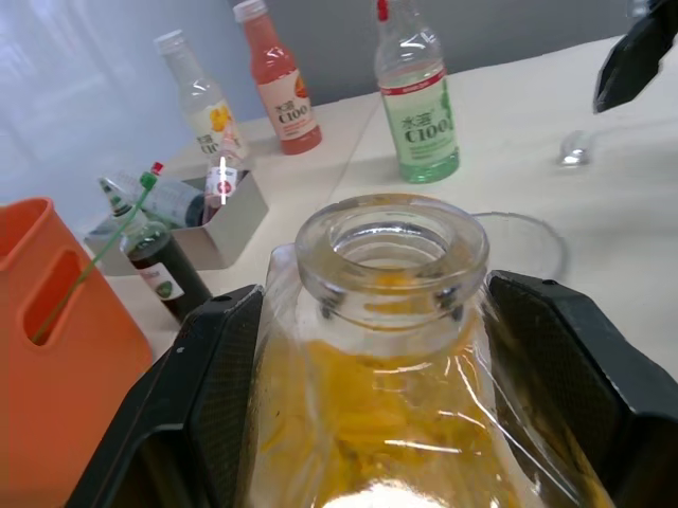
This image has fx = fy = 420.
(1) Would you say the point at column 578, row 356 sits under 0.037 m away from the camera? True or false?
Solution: false
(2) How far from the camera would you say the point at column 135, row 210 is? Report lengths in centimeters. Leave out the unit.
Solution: 29.7
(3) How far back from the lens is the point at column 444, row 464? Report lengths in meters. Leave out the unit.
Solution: 0.067
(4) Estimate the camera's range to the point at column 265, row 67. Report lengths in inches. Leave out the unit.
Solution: 21.0
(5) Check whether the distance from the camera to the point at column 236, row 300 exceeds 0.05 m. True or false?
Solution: true
